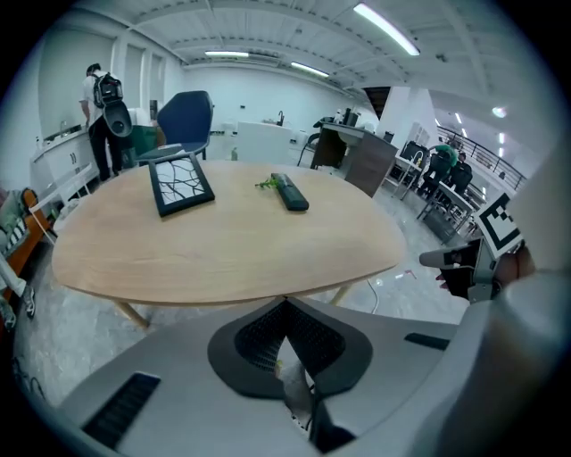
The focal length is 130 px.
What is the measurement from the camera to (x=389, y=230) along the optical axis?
32.4 centimetres

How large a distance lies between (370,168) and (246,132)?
1594 mm

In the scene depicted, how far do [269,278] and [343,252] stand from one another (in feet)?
0.46

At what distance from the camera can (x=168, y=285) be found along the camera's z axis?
0.13 metres

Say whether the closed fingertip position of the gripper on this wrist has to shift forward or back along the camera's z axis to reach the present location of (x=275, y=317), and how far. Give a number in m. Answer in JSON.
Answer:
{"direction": "back", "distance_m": 0.021}

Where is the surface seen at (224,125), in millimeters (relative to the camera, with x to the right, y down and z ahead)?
(-2091, -3695, 3820)

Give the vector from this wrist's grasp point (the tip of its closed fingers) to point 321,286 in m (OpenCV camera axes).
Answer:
(0.044, 0.023, 0.063)

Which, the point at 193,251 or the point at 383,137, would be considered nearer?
the point at 193,251

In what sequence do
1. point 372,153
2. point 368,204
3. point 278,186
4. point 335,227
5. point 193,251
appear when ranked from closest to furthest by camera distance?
point 193,251 → point 335,227 → point 278,186 → point 368,204 → point 372,153

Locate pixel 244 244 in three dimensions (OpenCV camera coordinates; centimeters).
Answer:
(-5.9, 2.1, 19.8)

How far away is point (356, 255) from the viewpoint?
22.8 centimetres

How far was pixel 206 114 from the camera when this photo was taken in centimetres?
67.3

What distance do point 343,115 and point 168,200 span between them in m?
1.61

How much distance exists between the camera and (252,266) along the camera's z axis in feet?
0.57

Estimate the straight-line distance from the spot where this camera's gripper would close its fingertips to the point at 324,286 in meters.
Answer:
0.09

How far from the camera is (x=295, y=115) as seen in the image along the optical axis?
392.7 cm

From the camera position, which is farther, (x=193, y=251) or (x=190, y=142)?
(x=190, y=142)

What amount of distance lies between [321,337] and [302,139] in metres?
5.70

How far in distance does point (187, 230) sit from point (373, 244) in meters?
0.36

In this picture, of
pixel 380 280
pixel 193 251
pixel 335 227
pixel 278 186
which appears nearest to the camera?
pixel 193 251

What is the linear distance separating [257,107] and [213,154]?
10.728 feet

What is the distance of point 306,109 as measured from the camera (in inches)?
148.49

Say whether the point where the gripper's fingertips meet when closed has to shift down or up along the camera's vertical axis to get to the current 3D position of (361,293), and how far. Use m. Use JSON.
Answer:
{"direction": "down", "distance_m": 0.307}

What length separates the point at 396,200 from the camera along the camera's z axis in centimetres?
219.4

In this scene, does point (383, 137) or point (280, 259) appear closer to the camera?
point (280, 259)

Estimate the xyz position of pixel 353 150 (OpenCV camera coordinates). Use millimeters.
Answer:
(649, -739, 1061)

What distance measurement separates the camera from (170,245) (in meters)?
0.16
